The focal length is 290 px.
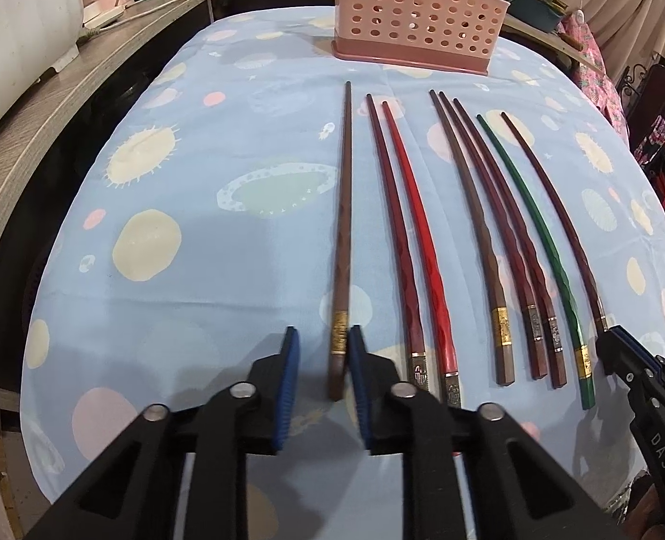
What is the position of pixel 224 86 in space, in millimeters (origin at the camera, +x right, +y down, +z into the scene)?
(-98, -167, 215)

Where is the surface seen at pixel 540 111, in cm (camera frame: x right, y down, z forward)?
(23.9, -17.5, 23.2)

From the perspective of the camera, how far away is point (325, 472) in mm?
102

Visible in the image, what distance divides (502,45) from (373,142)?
44.4 cm

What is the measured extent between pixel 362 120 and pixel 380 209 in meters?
0.084

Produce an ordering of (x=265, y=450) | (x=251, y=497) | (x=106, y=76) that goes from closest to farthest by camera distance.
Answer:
(x=265, y=450)
(x=251, y=497)
(x=106, y=76)

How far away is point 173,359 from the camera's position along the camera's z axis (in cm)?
11.9

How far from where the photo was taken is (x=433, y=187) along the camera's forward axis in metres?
0.170

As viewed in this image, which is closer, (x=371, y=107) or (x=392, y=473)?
(x=392, y=473)

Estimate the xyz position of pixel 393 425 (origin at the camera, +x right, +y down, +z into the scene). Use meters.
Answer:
(0.017, 0.042, 0.070)

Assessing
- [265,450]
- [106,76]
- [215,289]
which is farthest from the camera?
[106,76]

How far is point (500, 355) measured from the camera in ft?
0.405

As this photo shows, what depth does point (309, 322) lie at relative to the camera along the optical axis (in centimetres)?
13.2

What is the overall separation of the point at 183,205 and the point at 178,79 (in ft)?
0.617

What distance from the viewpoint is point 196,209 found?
15.6 centimetres

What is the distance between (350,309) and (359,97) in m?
0.175

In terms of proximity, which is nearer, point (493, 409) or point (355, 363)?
point (493, 409)

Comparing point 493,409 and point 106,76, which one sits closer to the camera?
point 493,409

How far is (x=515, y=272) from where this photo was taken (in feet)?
0.475

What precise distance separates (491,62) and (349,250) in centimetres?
36.8

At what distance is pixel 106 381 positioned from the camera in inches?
4.30

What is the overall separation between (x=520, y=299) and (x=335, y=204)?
118mm

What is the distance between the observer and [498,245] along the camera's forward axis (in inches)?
6.04
